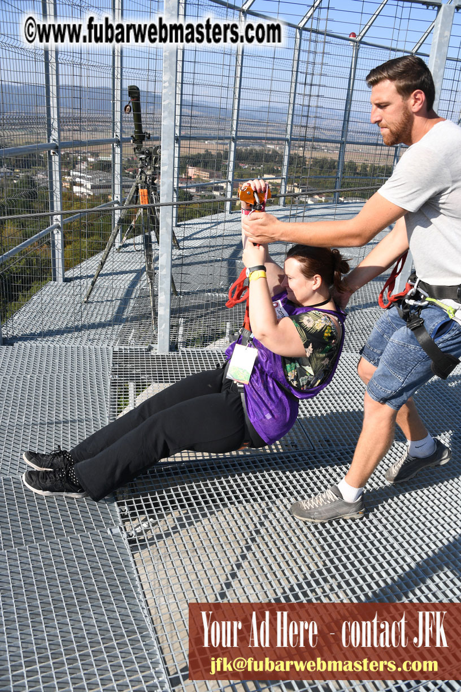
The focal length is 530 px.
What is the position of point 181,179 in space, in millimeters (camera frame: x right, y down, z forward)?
(-368, -1252, 3953)

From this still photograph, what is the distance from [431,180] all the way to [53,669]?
69.7 inches

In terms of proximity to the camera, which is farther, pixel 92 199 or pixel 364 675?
pixel 92 199

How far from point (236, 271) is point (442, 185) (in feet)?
12.3

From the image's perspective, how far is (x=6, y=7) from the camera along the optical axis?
11.5 ft

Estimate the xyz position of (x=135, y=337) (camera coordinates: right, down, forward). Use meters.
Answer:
(-0.64, -0.06, 3.54)

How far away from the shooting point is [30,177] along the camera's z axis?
4082 mm

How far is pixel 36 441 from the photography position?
2402 millimetres

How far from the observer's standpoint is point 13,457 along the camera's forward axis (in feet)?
7.49

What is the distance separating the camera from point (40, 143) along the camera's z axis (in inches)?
161

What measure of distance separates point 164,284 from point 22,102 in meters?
1.87

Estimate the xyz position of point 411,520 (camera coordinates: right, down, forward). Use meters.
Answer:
(0.73, 0.71, 2.13)

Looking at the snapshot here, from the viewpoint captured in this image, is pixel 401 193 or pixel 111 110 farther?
pixel 111 110

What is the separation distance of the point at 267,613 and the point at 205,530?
16.5 inches

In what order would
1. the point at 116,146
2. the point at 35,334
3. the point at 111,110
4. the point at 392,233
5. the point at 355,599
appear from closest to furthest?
the point at 355,599 → the point at 392,233 → the point at 35,334 → the point at 111,110 → the point at 116,146

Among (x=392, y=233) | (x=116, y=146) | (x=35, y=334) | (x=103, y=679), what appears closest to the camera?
(x=103, y=679)

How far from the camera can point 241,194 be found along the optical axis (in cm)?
183

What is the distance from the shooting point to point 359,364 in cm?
224

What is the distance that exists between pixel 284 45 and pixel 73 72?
268 centimetres

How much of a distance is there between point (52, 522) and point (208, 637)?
0.74 m

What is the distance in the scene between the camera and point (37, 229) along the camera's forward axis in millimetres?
4289

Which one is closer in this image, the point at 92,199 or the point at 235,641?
the point at 235,641

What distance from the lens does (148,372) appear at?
307cm
